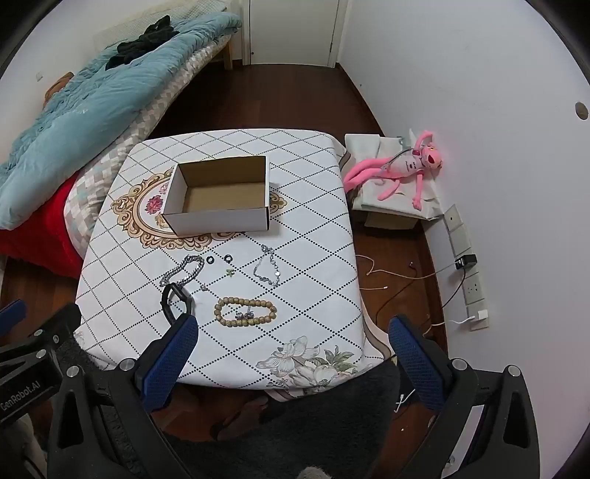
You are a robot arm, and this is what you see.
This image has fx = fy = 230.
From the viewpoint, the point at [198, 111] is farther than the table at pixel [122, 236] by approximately 0.889 m.
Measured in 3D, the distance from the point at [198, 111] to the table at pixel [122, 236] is 1.323 m.
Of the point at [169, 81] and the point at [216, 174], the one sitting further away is the point at [169, 81].
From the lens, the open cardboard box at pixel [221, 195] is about 0.425 m away.
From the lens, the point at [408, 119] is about 0.854 m away.
